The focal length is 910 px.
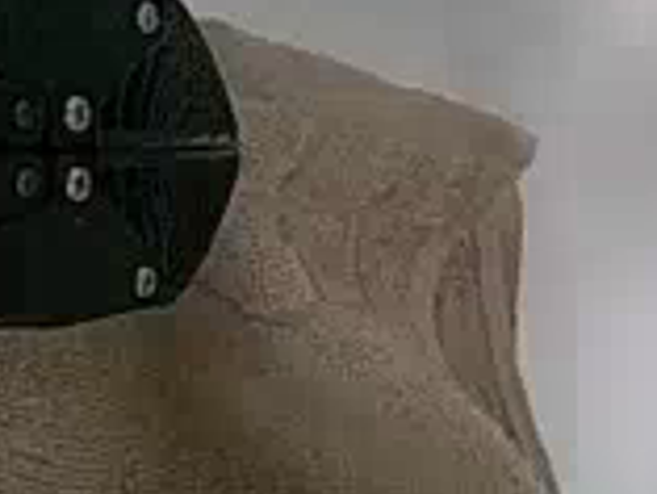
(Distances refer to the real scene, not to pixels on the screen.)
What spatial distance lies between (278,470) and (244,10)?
201 mm

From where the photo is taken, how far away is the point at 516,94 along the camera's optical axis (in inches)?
17.02

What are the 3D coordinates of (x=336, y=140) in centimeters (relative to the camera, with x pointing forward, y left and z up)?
(32.5, -0.4, 3.8)

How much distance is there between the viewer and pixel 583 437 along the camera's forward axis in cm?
34.8

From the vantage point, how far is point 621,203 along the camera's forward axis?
1.392 feet

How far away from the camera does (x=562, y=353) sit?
1.195 feet

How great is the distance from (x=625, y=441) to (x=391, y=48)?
20.0 centimetres

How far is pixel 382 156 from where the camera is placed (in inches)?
13.09

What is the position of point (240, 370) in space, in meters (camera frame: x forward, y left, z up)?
(0.273, 0.023, -0.034)

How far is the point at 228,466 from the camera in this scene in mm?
269

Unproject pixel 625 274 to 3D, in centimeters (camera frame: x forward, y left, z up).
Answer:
(40.2, -13.5, -1.4)

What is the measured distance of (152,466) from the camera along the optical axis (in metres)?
0.264

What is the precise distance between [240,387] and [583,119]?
0.826 ft

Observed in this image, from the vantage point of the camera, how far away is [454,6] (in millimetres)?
449

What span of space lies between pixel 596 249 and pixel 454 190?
0.098 metres

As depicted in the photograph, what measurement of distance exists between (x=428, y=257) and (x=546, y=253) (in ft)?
0.280

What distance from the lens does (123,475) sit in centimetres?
26.1
